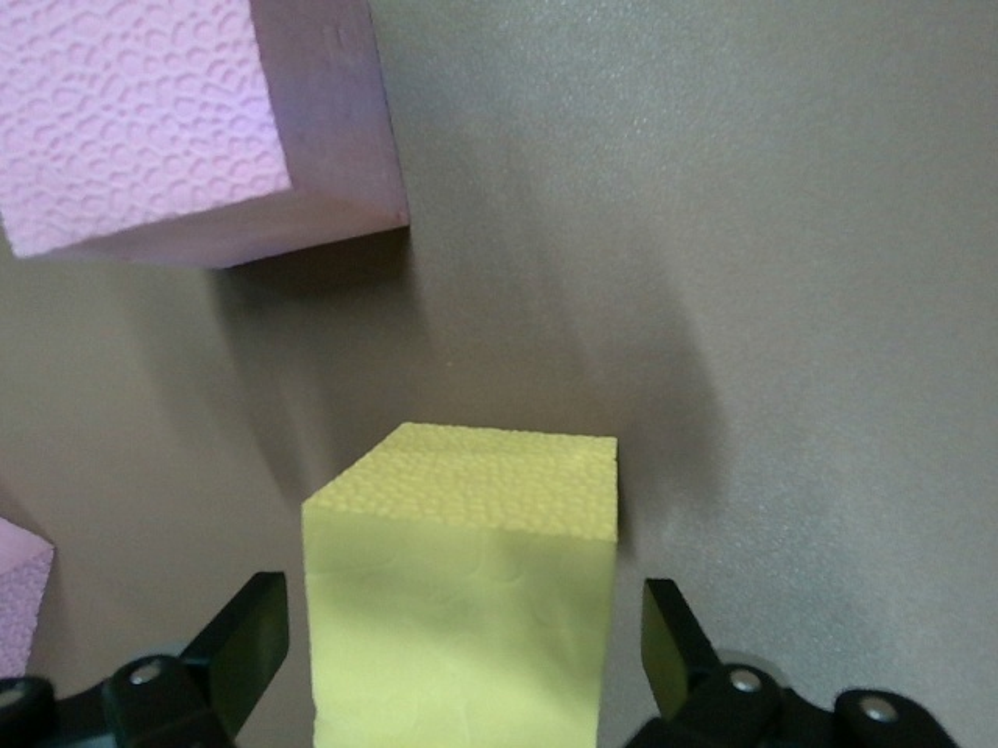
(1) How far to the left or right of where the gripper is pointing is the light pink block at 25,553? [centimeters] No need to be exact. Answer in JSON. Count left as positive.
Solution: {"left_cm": 15}
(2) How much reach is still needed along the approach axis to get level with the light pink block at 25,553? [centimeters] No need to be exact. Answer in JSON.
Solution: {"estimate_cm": 3}
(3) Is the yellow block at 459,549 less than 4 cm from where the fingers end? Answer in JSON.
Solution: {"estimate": false}
